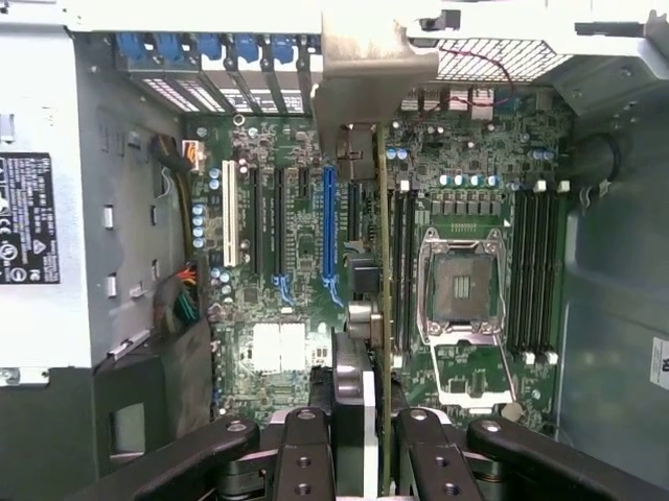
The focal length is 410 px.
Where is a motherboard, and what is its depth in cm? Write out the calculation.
Location: (477, 176)
Endpoints: (195, 248), (562, 260)
Apparent size = √((562 − 195)² + (260 − 248)²) = 367 px
Physical size ≈ 31.9 cm
Distance = focal length × physical size / apparent size = 410 × 31.9 / 367 = 35.6 cm
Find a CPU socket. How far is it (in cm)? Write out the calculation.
Location: (461, 271)
Endpoints: (461, 240), (461, 341)
Apparent size = 341 − 240 = 101 px
Physical size ≈ 8.8 cm
Distance = focal length × physical size / apparent size = 410 × 8.8 / 101 = 35.7 cm
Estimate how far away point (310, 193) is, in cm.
34.9
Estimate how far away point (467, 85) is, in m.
0.315
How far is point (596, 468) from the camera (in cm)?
8.2
